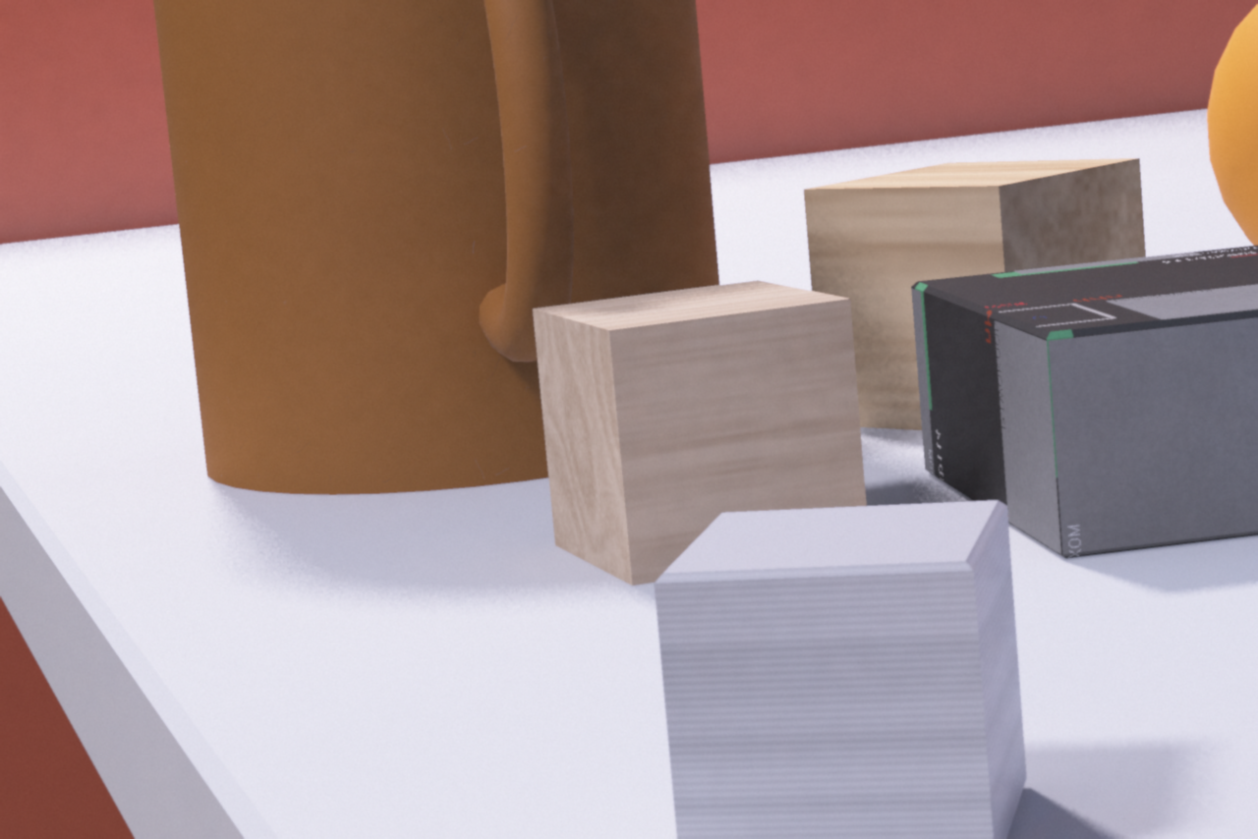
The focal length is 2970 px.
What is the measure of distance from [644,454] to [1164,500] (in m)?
0.067

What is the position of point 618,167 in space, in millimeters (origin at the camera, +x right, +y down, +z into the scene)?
(-2, -40, 476)

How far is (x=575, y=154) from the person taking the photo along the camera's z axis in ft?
1.546

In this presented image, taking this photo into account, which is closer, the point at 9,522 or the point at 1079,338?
the point at 1079,338

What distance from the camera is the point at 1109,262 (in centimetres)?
44.4

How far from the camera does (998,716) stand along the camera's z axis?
262 millimetres

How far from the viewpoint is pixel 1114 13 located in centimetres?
118.3

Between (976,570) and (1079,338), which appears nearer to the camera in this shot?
(976,570)

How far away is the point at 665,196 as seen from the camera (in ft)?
1.591

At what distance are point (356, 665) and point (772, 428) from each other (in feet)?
0.224

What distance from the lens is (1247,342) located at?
1.243 feet

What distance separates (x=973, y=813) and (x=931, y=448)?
191 millimetres

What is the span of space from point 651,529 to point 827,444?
0.027 m

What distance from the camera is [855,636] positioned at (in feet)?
0.834

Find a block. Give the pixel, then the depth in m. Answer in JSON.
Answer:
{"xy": [844, 675], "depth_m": 0.255}

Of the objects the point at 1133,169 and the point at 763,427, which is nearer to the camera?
the point at 763,427

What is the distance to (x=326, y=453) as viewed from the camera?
1.563 feet

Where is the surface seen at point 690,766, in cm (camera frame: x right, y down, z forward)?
(0.5, 3.0, 26.0)
